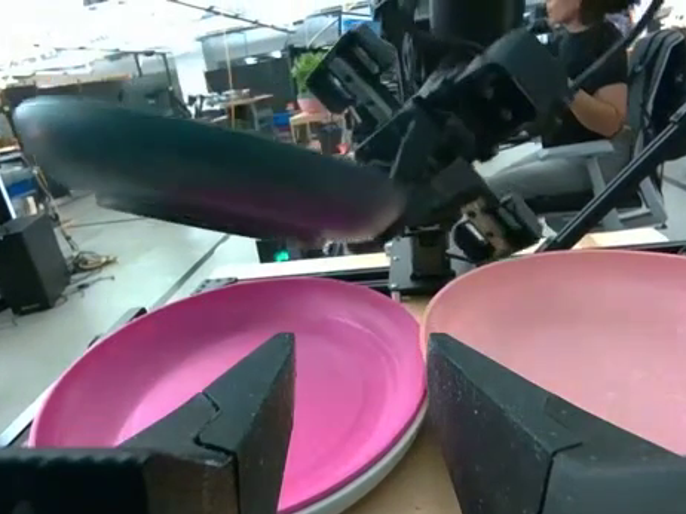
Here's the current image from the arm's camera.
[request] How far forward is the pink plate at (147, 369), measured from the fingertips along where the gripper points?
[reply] 156 millimeters from the fingertips.
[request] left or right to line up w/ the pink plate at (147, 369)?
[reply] Left, no doubt.
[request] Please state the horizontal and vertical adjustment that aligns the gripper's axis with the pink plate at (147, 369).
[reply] Move the gripper 118 millimeters to the left and 100 millimeters down.
